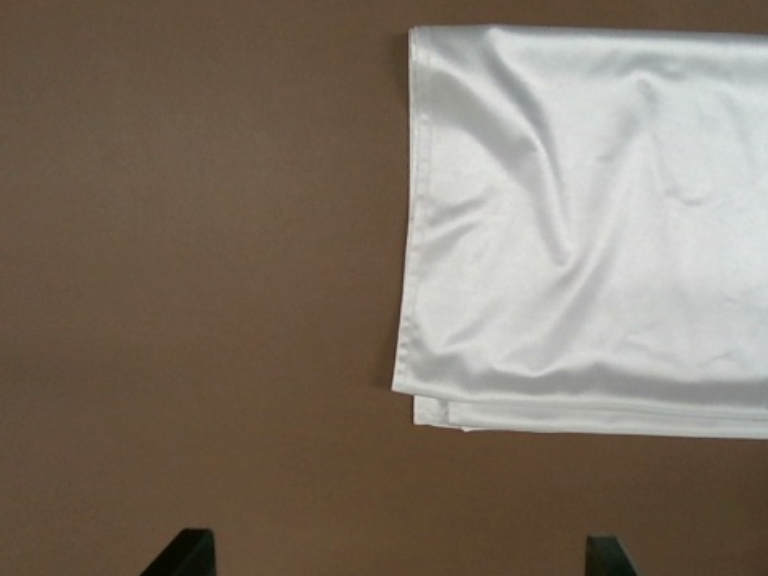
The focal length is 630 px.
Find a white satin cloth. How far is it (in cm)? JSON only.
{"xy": [676, 233], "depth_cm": 55.9}
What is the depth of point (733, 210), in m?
0.556
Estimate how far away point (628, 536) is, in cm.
60.9
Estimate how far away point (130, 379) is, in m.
0.582
